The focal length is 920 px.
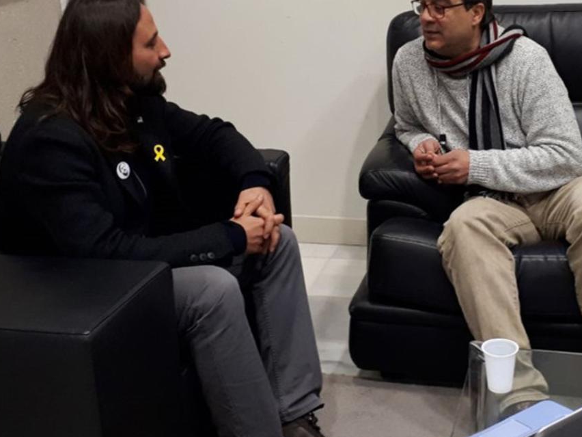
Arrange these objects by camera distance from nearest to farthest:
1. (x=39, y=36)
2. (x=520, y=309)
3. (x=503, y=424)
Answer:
(x=503, y=424) < (x=520, y=309) < (x=39, y=36)

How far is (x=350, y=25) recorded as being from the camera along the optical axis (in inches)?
126

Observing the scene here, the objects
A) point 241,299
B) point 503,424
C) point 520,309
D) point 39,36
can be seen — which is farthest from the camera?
point 39,36

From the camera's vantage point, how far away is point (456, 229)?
2222mm

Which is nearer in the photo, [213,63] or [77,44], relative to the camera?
[77,44]

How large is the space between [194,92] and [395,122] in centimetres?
96

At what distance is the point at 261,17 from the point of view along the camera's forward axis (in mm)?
3273

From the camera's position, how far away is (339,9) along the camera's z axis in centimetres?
318

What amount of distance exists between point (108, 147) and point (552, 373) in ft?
3.28

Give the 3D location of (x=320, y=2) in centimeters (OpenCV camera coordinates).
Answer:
(10, -75, 320)

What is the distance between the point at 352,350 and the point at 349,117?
1136 mm

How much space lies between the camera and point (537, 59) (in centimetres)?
240

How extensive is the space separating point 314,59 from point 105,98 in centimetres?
145

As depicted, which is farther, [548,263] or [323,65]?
[323,65]

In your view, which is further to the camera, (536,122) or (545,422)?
(536,122)

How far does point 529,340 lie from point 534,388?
0.62m

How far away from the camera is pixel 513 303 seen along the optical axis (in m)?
2.18

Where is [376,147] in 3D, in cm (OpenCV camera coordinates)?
(25, -20, 265)

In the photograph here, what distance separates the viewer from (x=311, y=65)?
328 centimetres

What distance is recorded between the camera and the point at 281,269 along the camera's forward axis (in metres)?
2.11

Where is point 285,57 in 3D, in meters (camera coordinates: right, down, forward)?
(-0.02, -0.58, 3.30)

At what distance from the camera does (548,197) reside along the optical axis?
93.8 inches

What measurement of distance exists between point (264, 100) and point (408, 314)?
4.28 feet
